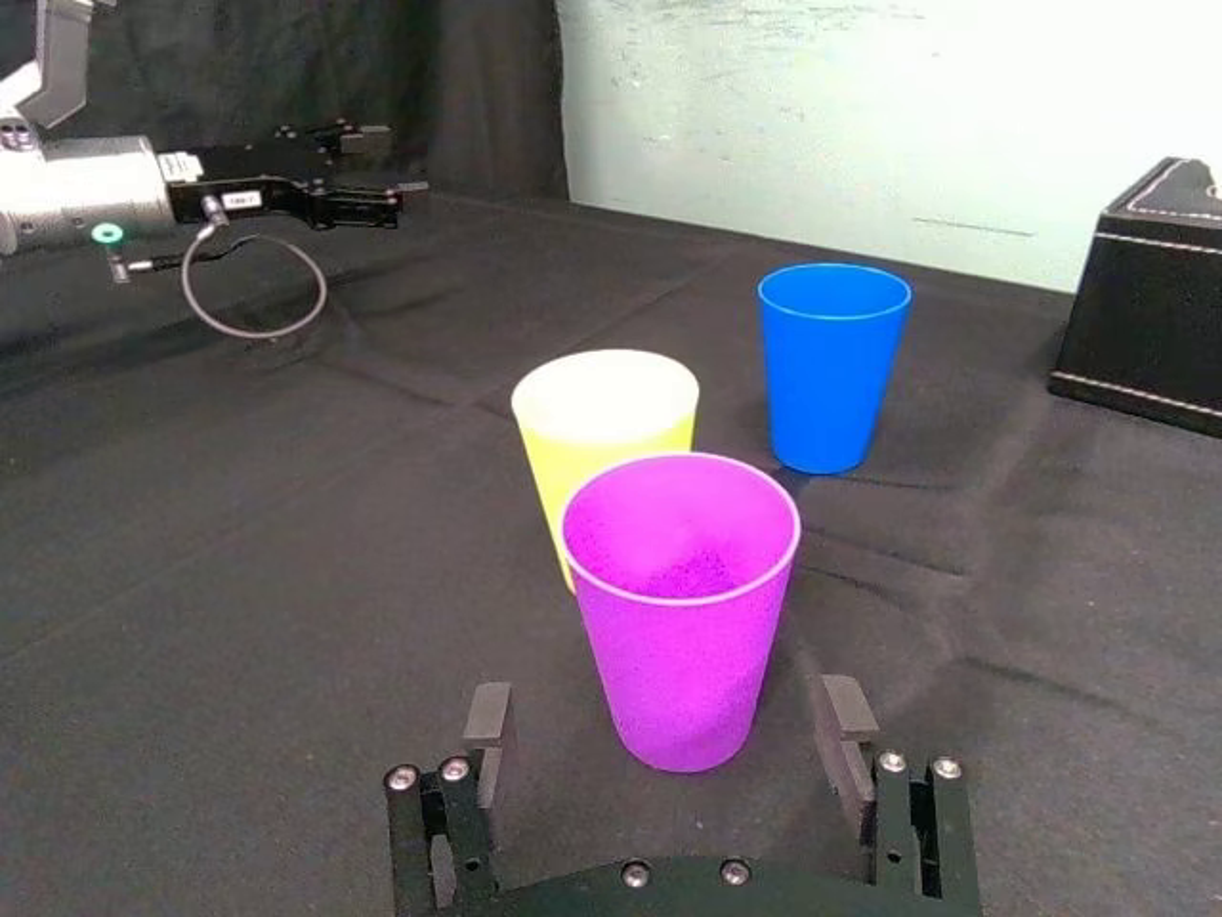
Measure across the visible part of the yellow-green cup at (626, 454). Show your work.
Real size ~ 5.7 cm
Endpoints: (534, 483), (691, 435)
Size in the image = sqrt((691 - 534)**2 + (483 - 435)**2) = 164 px
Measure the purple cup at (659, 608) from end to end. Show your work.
Real size ~ 9.0 cm
Endpoints: (625, 744), (700, 453)
Size in the image = sqrt((700 - 625)**2 + (744 - 453)**2) = 301 px
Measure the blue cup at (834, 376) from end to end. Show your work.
Real size ~ 9.7 cm
Endpoints: (834, 264), (834, 472)
Size in the image = 472 - 264 = 208 px
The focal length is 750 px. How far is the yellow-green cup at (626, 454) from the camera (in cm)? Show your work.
Distance from the camera = focal length * real size / size in the image = 750 * 5.7 / 164 = 26.1 cm
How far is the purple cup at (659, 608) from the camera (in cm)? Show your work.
Distance from the camera = focal length * real size / size in the image = 750 * 9.0 / 301 = 22.4 cm
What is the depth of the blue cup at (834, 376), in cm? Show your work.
Distance from the camera = focal length * real size / size in the image = 750 * 9.7 / 208 = 35.0 cm
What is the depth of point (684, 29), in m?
0.88
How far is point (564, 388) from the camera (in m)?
0.28
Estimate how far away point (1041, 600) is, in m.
0.28
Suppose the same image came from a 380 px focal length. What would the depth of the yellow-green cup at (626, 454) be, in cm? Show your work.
Distance from the camera = focal length * real size / size in the image = 380 * 5.7 / 164 = 13.2 cm
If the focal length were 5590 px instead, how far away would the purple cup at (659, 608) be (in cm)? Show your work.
Distance from the camera = focal length * real size / size in the image = 5590 * 9.0 / 301 = 167.1 cm
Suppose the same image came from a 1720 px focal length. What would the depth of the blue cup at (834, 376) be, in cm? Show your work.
Distance from the camera = focal length * real size / size in the image = 1720 * 9.7 / 208 = 80.2 cm
